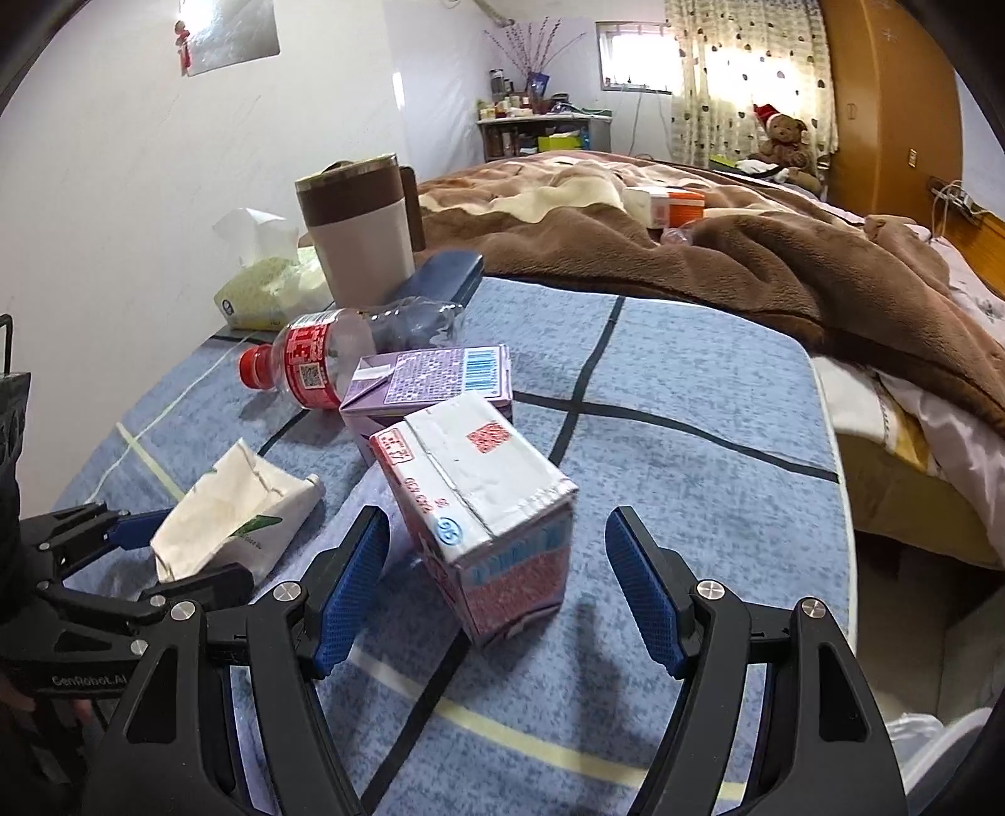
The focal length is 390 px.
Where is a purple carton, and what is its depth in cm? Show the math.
Position in the image: (392, 386)
Edges: (343, 418), (510, 366)
Span in pixels = √((510 - 343)² + (418 - 366)²) = 175 px
Actual span ≈ 7.2 cm
Distance = focal length × actual span / span in pixels = 390 × 7.2 / 175 = 16.0 cm
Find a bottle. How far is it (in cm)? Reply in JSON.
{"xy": [312, 358], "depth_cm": 19.0}
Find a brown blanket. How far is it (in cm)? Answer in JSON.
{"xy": [765, 256], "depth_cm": 39.2}
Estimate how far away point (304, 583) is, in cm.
7.9
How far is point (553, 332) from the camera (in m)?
0.259
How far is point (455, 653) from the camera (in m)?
0.120
